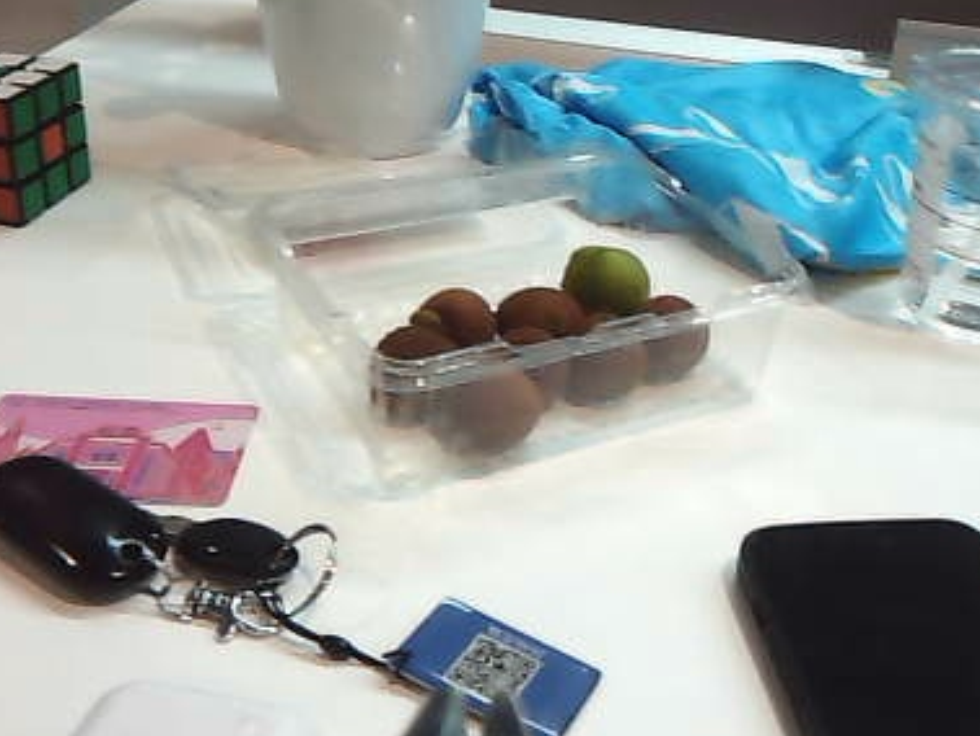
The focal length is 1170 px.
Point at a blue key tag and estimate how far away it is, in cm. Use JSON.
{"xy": [457, 649], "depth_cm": 31.8}
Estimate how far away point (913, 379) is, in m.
0.470
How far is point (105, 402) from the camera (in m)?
0.406
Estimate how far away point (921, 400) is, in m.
0.456
